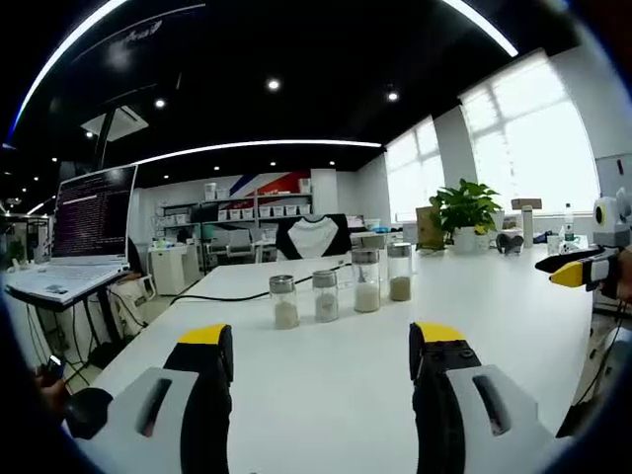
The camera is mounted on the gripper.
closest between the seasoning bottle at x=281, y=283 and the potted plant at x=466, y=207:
the seasoning bottle
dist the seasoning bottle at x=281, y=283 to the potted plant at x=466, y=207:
36 inches
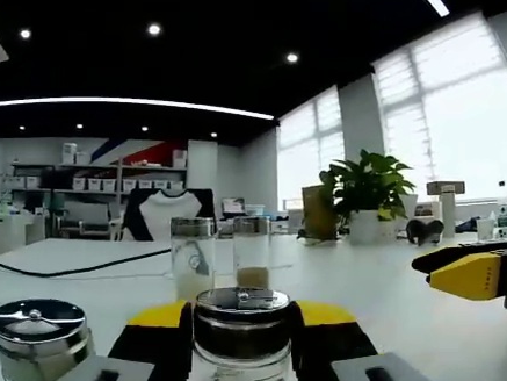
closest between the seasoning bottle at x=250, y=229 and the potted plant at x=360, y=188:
the seasoning bottle
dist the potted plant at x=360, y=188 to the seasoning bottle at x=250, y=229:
27 inches
